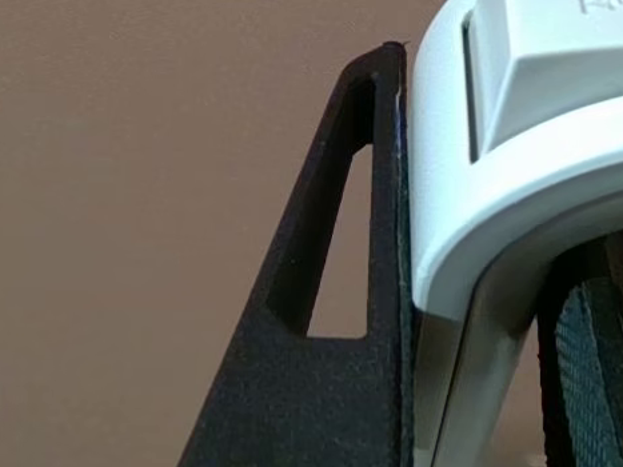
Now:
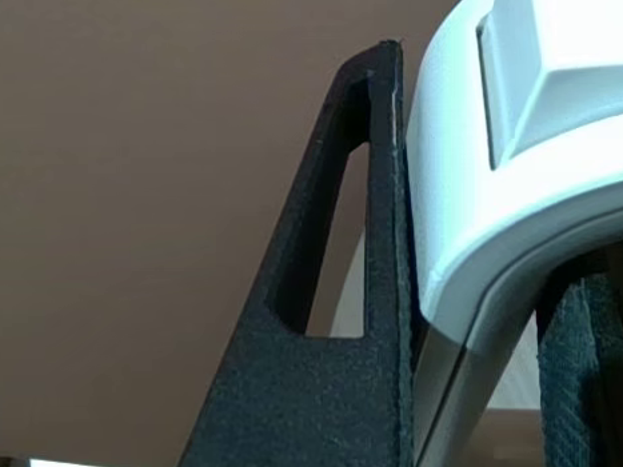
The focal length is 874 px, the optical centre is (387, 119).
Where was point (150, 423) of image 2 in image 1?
out of view
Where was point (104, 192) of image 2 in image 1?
out of view
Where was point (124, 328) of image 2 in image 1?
out of view
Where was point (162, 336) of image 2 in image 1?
out of view
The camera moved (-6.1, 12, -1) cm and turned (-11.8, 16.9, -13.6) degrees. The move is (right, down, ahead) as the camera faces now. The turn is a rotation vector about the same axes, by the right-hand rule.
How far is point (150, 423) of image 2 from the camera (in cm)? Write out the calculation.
In image 1: out of view, so can't triangulate
Depth ≈ 66.4 cm
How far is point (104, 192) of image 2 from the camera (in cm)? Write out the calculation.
In image 1: out of view, so can't triangulate
Depth ≈ 52.6 cm
